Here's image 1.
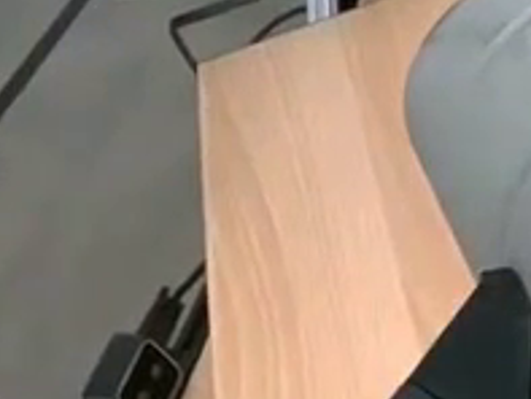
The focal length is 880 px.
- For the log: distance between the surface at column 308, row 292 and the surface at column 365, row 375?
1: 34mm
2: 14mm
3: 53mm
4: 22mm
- 3
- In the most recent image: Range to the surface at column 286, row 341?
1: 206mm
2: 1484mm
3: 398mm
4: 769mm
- 3
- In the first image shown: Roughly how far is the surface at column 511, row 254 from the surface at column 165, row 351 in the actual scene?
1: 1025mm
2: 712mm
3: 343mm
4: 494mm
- 4
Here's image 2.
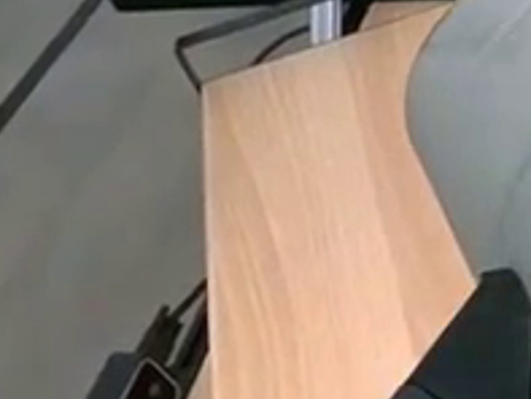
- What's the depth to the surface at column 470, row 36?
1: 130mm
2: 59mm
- 1
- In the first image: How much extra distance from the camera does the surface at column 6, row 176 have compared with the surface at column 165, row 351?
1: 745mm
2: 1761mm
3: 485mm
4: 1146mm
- 2
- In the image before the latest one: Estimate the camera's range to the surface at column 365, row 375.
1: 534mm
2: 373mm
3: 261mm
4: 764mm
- 2
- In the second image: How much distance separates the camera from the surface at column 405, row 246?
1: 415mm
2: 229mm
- 1
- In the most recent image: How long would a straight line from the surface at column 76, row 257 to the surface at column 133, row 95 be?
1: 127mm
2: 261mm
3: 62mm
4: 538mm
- 4
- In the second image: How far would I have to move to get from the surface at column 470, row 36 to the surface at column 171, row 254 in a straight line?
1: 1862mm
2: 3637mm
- 1
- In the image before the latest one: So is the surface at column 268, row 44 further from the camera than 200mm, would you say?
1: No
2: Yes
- 2
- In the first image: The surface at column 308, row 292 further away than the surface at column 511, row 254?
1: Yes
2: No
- 1
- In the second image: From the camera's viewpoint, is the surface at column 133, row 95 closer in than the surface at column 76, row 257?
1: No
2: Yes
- 1
